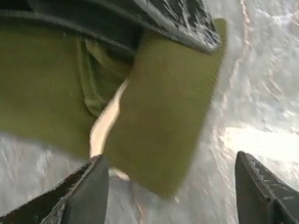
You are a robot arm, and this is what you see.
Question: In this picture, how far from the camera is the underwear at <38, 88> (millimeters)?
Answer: About 227 millimeters.

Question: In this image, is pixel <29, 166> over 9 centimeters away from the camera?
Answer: yep

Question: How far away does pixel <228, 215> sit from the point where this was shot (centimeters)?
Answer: Looks like 20.4 centimeters.

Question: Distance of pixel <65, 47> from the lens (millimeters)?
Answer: The depth is 228 millimeters.

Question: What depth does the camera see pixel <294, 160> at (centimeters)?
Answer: The camera is 20.6 centimeters from pixel <294, 160>.

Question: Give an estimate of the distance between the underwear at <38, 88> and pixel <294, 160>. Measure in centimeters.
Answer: Somewhere around 14.4 centimeters.

